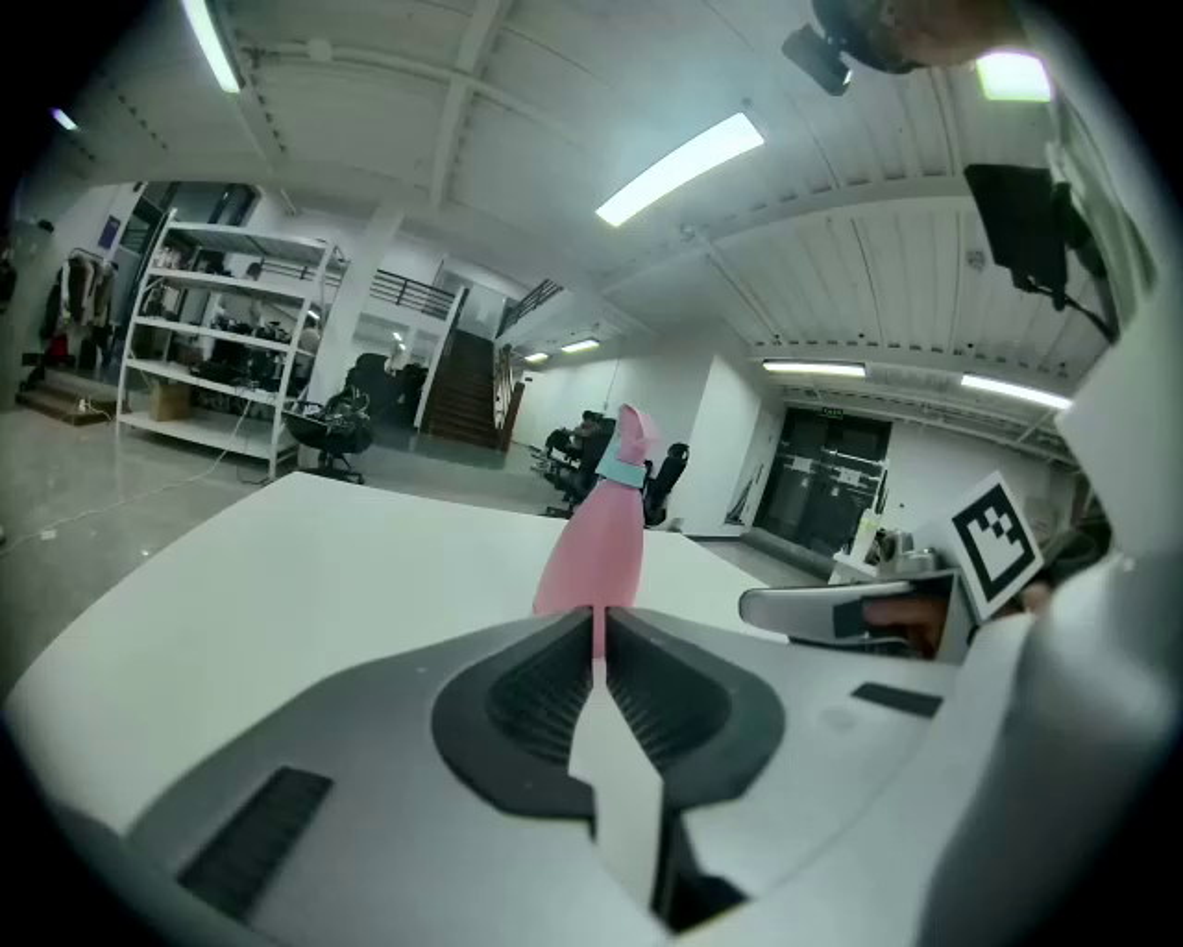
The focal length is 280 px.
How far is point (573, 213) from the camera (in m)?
1.957
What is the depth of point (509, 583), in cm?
29.5
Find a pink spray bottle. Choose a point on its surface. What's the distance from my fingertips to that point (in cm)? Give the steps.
Where the fingertips would meet: pixel (615, 600), depth ≈ 11.0 cm
Pink spray bottle: pixel (594, 566), depth ≈ 18.7 cm
Forward = object depth - fingertip depth = 18.7 - 11.0 = 7.7 cm
Right of the fingertips ≈ -0.9 cm
Down from the fingertips ≈ 1.3 cm
Straight-line distance = √(forward² + right² + down²) = √(7.7² + (-0.9)² + 1.3²) = 7.9 cm
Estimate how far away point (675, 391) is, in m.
3.378
